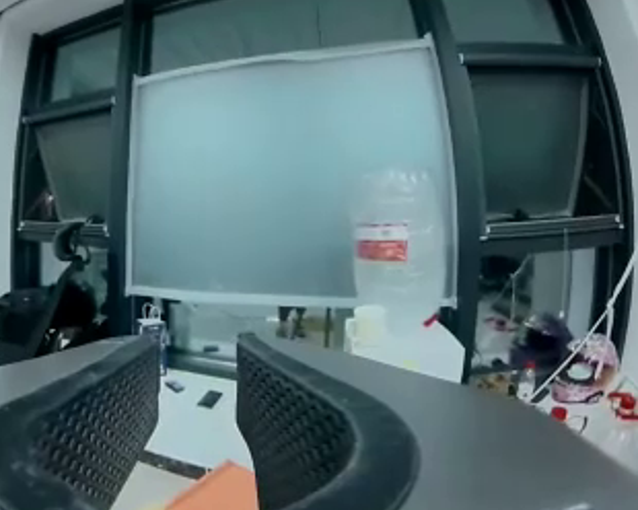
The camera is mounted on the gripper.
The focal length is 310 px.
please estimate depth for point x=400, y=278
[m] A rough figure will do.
0.88 meters
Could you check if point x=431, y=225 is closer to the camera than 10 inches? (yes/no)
no
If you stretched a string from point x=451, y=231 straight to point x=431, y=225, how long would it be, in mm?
608 millimeters
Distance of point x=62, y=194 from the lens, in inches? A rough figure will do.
61 inches
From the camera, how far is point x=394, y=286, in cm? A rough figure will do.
89 centimeters
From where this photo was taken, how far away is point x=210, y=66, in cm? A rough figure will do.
134 centimeters
